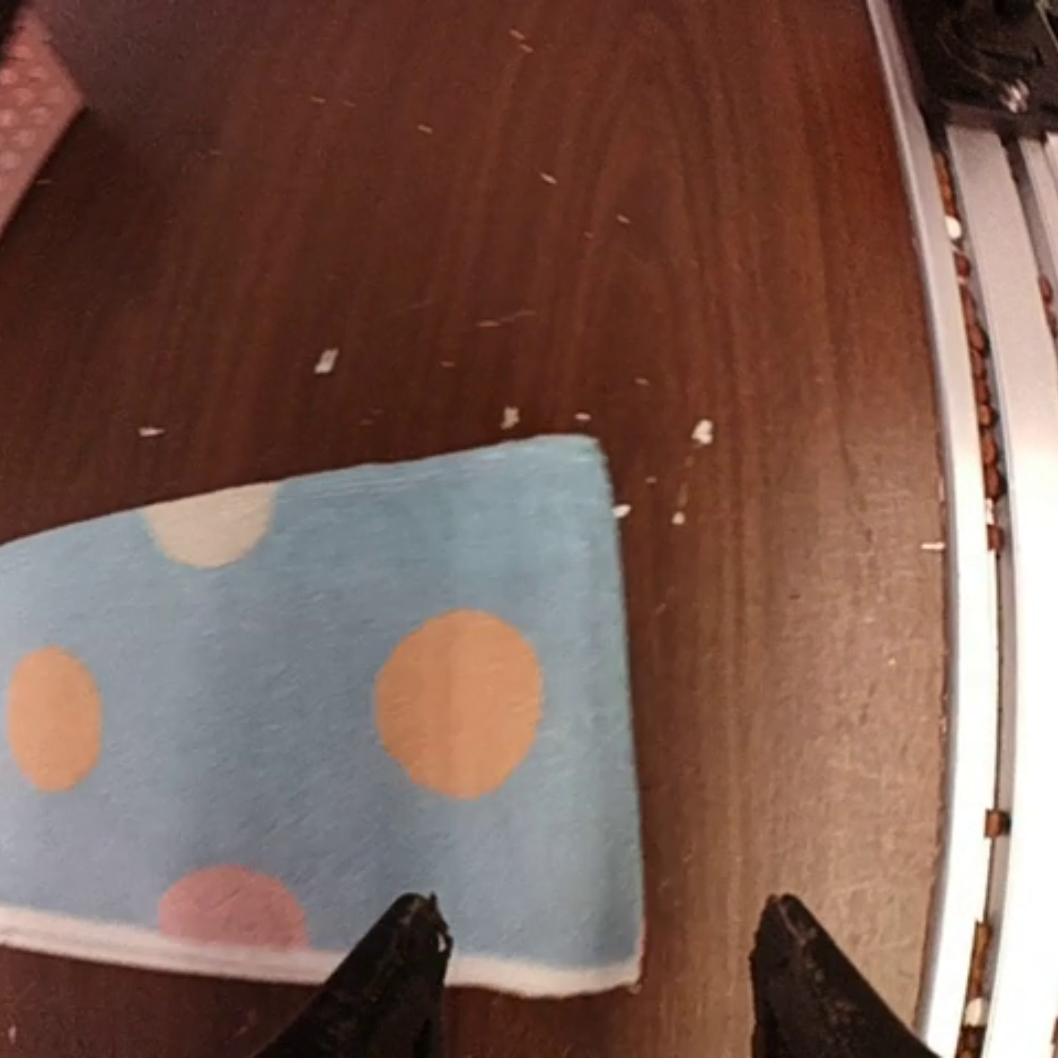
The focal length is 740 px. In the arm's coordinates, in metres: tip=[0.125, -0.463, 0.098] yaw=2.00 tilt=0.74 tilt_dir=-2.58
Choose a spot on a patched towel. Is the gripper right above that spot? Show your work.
Patched towel: pixel (203, 726)
Spot straight below the gripper: (633, 869)
Offset right in the image ≈ -0.114 m
Offset up in the image ≈ 0.031 m
Image right, in the arm's axes = (cos(yaw), sin(yaw)) = (cos(2.00), sin(2.00)) = (-0.416, 0.909)
Image up, in the arm's axes = (-sin(yaw), cos(yaw)) = (-0.909, -0.416)
Move = offset right · image right + offset up · image up = -0.114 · (-0.416, 0.909) + 0.031 · (-0.909, -0.416) = (0.019, -0.117) m
Target = tip + move = (0.125, -0.463) + (0.019, -0.117) = (0.144, -0.580) m
Distance to move = √(0.019² + (-0.117)²) = 0.119 m
Lined up (within 0.02 m)? 0.119 ≥ 0.02, so no
